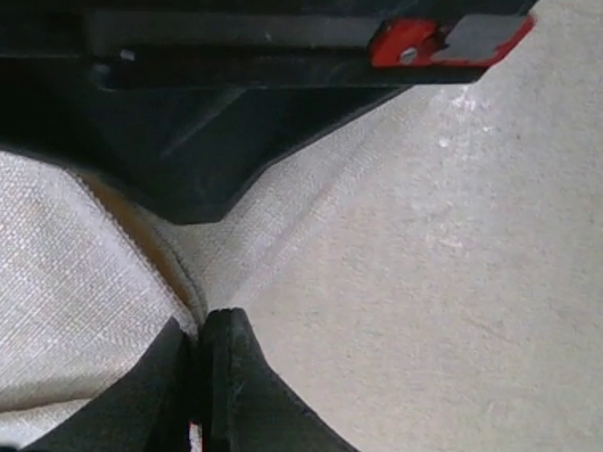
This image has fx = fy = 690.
Point (x=320, y=258): less than 90 millimetres from camera?
[A] No
[B] Yes
-> A
What's the camera's distance to point (x=446, y=352)?
[A] 206 millimetres
[B] 95 millimetres
-> A
Pick the nearer of point (x=171, y=69) and point (x=489, y=296).
[A] point (x=489, y=296)
[B] point (x=171, y=69)
-> B
